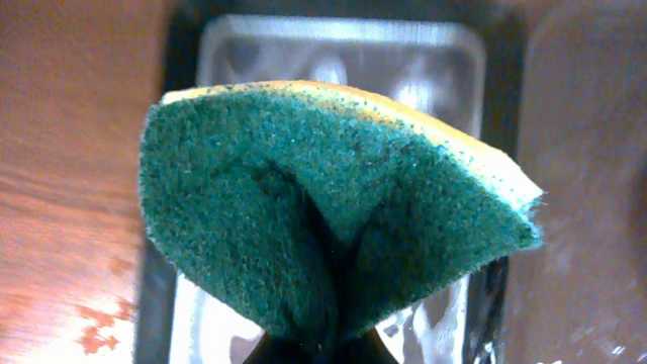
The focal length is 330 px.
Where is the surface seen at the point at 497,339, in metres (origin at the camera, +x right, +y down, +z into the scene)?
(0.108, 0.097, 0.202)

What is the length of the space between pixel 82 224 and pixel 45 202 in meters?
0.036

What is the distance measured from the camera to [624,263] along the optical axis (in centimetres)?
19.9

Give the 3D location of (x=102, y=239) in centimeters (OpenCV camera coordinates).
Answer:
(-16.4, 4.1, 24.0)

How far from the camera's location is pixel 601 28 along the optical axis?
213 millimetres

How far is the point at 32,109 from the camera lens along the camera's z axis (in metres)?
0.256

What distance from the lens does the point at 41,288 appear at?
24.2 centimetres

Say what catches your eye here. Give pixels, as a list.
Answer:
- green sponge (334, 202)

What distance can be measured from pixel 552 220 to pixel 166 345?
0.271 m

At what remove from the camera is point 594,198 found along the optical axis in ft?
0.670

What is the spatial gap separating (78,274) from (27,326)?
5.4 centimetres

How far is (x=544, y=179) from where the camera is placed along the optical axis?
0.208m

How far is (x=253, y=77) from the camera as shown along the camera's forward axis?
0.234 meters

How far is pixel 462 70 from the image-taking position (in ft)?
0.719

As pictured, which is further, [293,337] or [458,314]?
[458,314]

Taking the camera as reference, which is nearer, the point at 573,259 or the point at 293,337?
the point at 293,337

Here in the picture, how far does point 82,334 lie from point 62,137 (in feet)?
0.487

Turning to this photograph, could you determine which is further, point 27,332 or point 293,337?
point 27,332
